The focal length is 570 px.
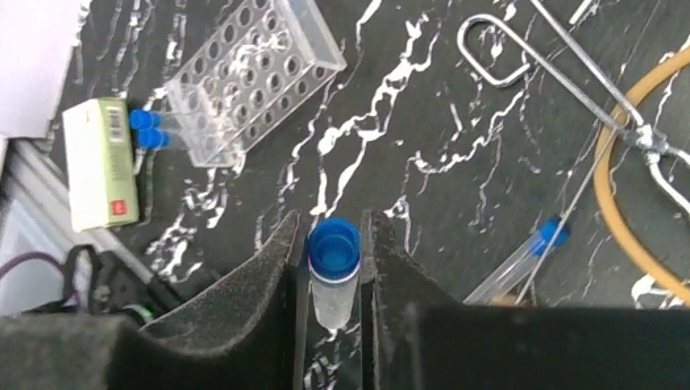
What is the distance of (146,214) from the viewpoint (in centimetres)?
52.1

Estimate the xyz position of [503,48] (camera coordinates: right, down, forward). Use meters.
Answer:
(0.089, -0.083, 0.313)

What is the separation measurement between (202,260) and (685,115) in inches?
14.33

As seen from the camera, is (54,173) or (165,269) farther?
(54,173)

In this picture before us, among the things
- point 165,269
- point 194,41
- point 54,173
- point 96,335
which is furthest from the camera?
point 54,173

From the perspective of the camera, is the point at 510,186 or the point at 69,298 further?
the point at 69,298

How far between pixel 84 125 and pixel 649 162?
1.491 feet

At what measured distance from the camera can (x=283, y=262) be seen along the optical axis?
0.347 ft

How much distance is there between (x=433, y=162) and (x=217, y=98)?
173mm

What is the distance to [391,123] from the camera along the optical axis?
36.1 centimetres

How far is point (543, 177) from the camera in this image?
0.304 m

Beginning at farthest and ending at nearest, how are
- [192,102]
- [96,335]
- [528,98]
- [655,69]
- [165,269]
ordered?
[165,269] > [192,102] > [528,98] > [655,69] > [96,335]

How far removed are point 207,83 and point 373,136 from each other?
138 millimetres

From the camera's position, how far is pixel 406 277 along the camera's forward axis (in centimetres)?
9.8

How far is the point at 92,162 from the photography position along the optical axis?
51.0 centimetres

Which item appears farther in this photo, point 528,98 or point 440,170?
point 440,170

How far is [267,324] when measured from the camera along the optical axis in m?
0.077

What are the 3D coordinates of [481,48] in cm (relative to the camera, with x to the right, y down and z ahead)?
(7.9, -8.5, 32.1)

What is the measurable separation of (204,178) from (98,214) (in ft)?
0.366

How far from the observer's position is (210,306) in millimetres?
86

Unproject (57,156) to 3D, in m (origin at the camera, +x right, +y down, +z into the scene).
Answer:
(-0.307, -0.042, 0.618)

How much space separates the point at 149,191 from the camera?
1.701 feet

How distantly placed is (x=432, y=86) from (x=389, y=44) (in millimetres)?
43
